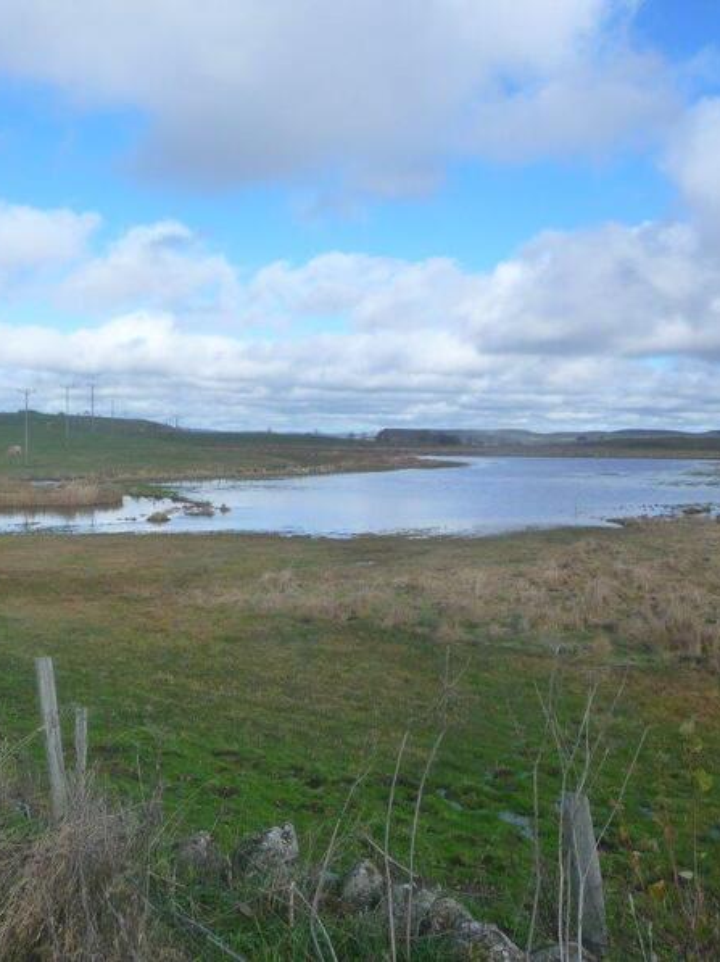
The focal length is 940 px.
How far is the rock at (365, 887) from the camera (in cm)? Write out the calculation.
Endpoints: (362, 860), (362, 909)
True span ≈ 29.6 cm
Span in the image = 909 − 860 = 49 px
Distance from the camera = focal length × true span ÷ span in the image = 940 × 29.6 ÷ 49 = 567.8 cm
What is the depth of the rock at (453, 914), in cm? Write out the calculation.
Endpoints: (430, 918), (472, 918)
True span ≈ 23.0 cm
Span in the image = 472 − 430 = 42 px
Distance from the camera = focal length × true span ÷ span in the image = 940 × 23.0 ÷ 42 = 514.8 cm
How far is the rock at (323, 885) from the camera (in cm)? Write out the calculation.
Endpoints: (301, 885), (340, 885)
True span ≈ 24.0 cm
Span in the image = 340 − 301 = 39 px
Distance from the camera = focal length × true span ÷ span in the image = 940 × 24.0 ÷ 39 = 578.5 cm
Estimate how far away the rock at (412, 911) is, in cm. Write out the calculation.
Endpoints: (415, 884), (415, 932)
True span ≈ 27.0 cm
Span in the image = 932 − 884 = 48 px
Distance from the camera = focal length × true span ÷ span in the image = 940 × 27.0 ÷ 48 = 528.8 cm
